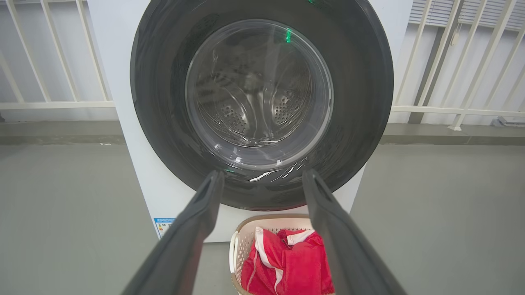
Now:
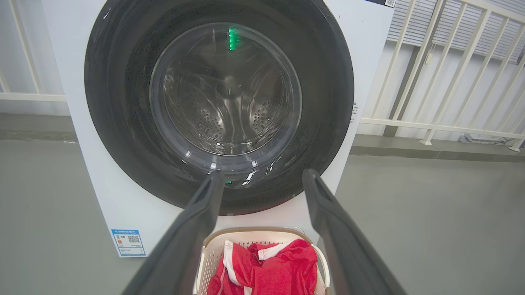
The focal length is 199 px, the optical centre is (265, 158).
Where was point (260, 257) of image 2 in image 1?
[289, 242]
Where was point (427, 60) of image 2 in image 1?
[453, 41]
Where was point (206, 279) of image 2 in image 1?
[240, 261]
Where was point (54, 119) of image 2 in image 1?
[91, 124]
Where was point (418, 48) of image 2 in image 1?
[443, 29]
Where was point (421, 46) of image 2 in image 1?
[446, 26]
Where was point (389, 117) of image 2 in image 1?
[414, 103]
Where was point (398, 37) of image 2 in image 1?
[420, 19]
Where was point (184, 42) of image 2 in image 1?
[214, 44]
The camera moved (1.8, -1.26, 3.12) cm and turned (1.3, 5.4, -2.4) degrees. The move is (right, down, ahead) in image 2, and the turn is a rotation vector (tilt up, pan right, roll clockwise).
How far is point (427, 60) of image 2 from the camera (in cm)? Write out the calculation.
Same point in image 1: (453, 41)
Lens distortion: too large to triangulate
Depth: about 142.3 cm
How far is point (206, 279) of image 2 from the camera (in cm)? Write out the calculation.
Same point in image 1: (240, 261)
Lens distortion: small
Corrected for the turn = (240, 261) rotated by (-1.3, -5.4, 2.4) degrees = (216, 267)
Disparity in y = 267 - 279 = -12 px
Pixels from centre = 267 - 158 = 109 px
Depth = (focal length * move down - pixels from centre * move ahead) / disparity = (199 * (-1.26) - 109 * 3.12) / (-12) = (-250.74 - 340.08) / (-12) = -590.82 / (-12) = 49.2 cm
